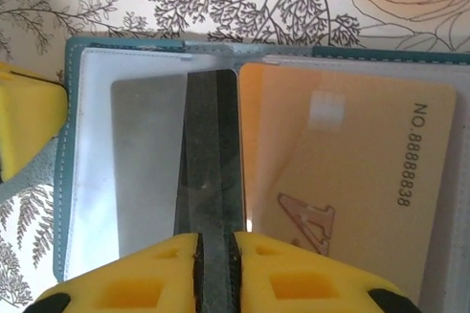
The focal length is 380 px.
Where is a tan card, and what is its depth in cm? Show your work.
Pixel: (353, 165)
Endpoints: (243, 157), (439, 194)
Size in the image = √((439 - 243)² + (194 - 157)²) = 199 px
Actual size ≈ 4.9 cm
Depth = focal length · actual size / size in the image = 380 · 4.9 / 199 = 9.4 cm
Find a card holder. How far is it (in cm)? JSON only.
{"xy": [334, 54], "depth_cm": 11.1}
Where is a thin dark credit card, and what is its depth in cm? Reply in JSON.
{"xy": [210, 155], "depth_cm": 11.3}
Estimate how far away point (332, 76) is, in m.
0.096
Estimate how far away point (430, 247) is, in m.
0.092
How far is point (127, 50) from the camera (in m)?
0.139
